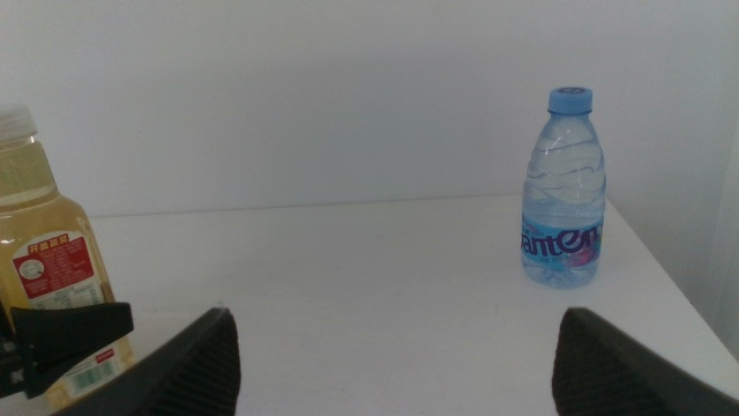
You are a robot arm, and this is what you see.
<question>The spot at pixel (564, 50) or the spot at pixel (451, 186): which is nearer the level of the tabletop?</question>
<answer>the spot at pixel (451, 186)</answer>
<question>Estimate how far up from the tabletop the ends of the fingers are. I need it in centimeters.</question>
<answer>about 18.2 cm</answer>
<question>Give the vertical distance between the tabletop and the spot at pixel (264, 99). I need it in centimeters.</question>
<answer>about 13.8 cm</answer>
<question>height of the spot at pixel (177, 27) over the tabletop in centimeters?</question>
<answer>about 22.2 cm</answer>
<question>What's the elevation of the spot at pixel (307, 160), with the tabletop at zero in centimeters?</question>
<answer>about 6.3 cm</answer>
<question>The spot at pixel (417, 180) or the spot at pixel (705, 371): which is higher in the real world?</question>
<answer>the spot at pixel (417, 180)</answer>
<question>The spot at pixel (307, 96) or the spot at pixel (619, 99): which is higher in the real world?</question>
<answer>the spot at pixel (307, 96)</answer>
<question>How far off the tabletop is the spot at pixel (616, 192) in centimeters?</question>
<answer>about 0.0 cm</answer>
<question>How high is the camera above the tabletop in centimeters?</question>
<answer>about 26.1 cm</answer>
